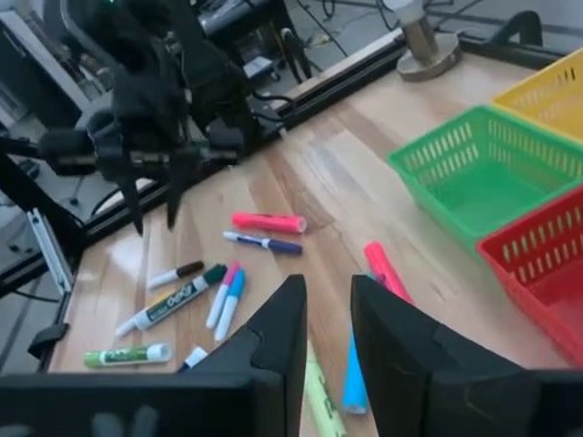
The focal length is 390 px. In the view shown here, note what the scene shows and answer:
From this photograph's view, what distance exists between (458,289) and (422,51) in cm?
42.6

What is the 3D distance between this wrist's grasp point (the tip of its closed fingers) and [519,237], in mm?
224

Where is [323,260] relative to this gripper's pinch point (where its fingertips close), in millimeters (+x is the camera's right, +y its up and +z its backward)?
(24, -25, -306)

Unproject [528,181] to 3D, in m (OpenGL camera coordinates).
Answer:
(0.218, 0.034, -0.362)

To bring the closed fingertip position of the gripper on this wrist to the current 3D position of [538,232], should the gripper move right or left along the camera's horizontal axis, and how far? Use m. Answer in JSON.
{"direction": "right", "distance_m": 0.164}

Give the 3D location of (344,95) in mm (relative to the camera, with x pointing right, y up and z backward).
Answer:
(92, 214, -688)

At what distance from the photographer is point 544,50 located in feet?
1.619

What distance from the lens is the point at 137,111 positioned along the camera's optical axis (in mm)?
336

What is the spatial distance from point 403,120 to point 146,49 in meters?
0.343

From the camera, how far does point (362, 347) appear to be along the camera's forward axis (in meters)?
0.093

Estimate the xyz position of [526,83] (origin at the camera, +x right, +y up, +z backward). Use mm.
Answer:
(234, 135, -391)

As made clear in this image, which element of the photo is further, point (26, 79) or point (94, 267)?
point (26, 79)

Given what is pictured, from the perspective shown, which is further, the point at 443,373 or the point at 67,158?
the point at 67,158

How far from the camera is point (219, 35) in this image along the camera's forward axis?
1.066 m

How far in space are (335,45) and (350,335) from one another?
11.314 feet

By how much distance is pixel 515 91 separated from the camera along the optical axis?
1.284 feet

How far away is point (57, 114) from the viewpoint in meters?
3.604

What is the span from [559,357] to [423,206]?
18.9cm

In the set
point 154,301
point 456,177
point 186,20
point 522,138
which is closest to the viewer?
point 522,138

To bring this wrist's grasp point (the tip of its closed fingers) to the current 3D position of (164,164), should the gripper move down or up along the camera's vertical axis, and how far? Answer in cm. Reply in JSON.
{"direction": "up", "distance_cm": 7.2}

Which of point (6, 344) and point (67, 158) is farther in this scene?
point (6, 344)

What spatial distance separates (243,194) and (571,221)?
1.373 ft

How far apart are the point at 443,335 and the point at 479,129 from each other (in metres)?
0.383

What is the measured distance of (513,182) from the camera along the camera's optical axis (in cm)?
37.6

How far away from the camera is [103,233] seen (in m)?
0.701

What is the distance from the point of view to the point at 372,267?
363 mm

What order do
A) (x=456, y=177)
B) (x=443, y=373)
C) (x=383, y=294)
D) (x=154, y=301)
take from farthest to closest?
(x=154, y=301) > (x=456, y=177) > (x=383, y=294) > (x=443, y=373)
